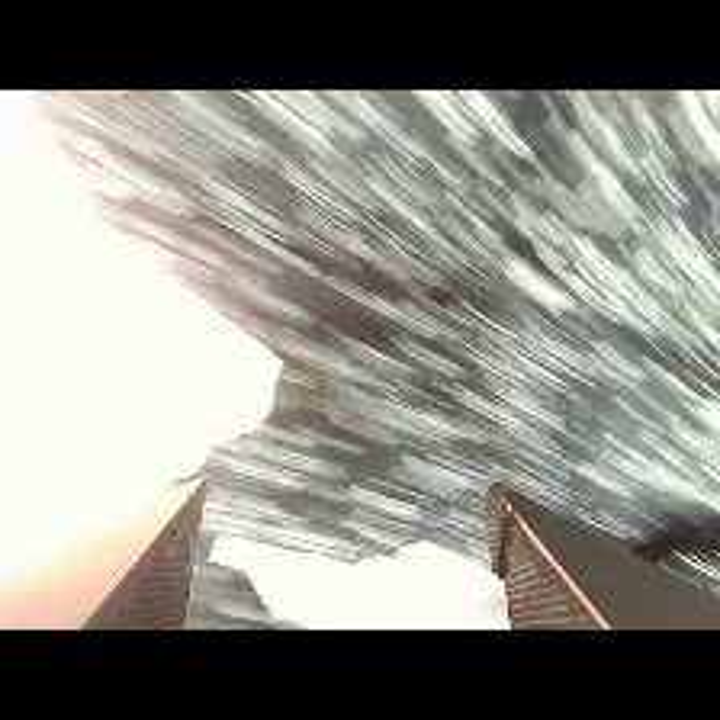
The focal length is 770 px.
Input: Relative to the camera, is pixel (81,361) nearer than pixel (387,490)? True or false?
Output: True
Input: Could you estimate how far pixel (168,400) is from the camera? No need to be exact. Tell me briefly.
Output: 30 cm.
Input: What's the distance from my viewpoint to pixel (335,570)? No need to be exact. Tell me briefly.
Output: About 36 cm from the camera.
Input: Could you estimate how far pixel (297,503) is from the camera? No need to be exact. Tell me briefly.
Output: 34 cm or so.
Input: What's the depth to pixel (33,184)? No need to be exact. Tell me briefly.
Output: I'd estimate 26 cm.
Input: In three-dimensional space, how far apart are pixel (387,490) and pixel (33,184)? No need to be exact. Tell me briefly.
Output: About 20 cm, straight-line.
Input: Looking at this photo, what's the depth of pixel (313,544)? No need to be exact. Tell me briefly.
Output: I'd say 35 cm.
Input: What's the straight distance from pixel (313,544) over to pixel (335,570)? No need to be exact. Tell me briefly.
Output: Somewhere around 2 cm.
